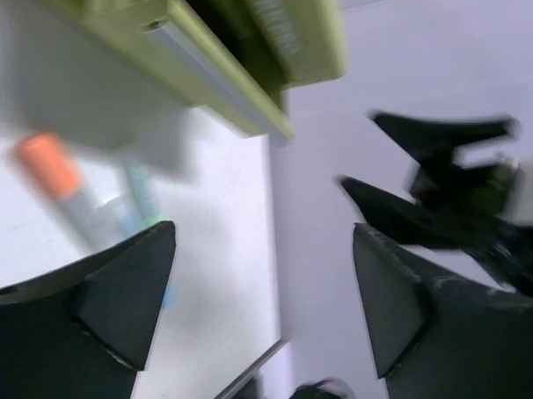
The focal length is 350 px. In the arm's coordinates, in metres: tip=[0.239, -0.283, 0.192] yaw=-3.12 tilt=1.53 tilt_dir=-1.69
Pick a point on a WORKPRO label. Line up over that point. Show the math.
WORKPRO label: pixel (288, 42)
Spot straight below the gripper: left of the image
Offset right in the image: about 0.073 m
Offset up in the image: about 0.228 m
Image right, in the arm's axes = (cos(yaw), sin(yaw)) = (cos(-3.12), sin(-3.12)) = (-1.000, -0.022)
Image up, in the arm's axes = (-sin(yaw), cos(yaw)) = (0.022, -1.000)
Move = offset right * image right + offset up * image up = 0.073 * (-1.000, -0.022) + 0.228 * (0.022, -1.000) = (-0.068, -0.230) m
New position = tip + move = (0.239, -0.283) + (-0.068, -0.230) = (0.171, -0.513) m
Distance to move = sqrt((-0.068)^2 + (-0.230)^2) = 0.240 m
Lined up already (within 0.02 m)? 0.240 >= 0.02, so no
